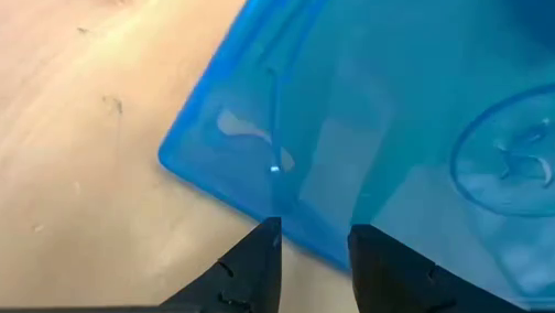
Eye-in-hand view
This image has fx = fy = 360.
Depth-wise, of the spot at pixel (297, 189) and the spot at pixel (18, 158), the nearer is the spot at pixel (18, 158).
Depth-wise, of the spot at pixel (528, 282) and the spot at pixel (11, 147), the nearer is the spot at pixel (11, 147).
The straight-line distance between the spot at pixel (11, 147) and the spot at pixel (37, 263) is 37 millimeters.
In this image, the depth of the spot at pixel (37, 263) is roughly 103 millimeters.
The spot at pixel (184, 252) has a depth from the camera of 122 millimeters.
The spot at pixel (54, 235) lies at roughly 107 millimeters from the camera.
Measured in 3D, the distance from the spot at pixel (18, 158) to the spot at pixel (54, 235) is 27 millimeters.
